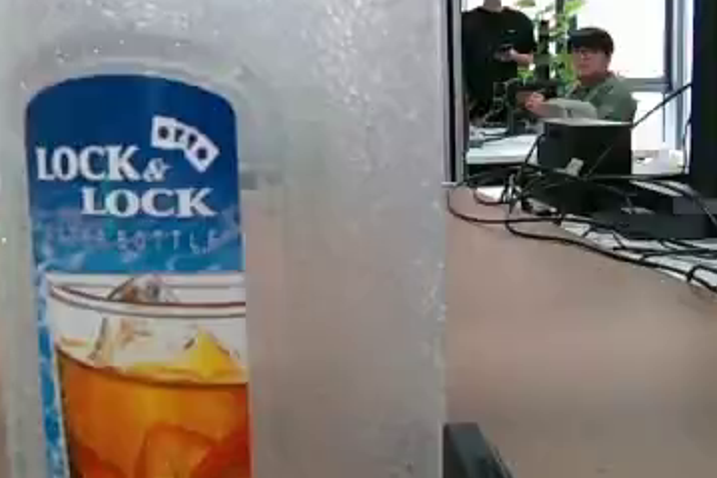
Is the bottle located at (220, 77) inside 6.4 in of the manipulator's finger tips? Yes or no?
yes
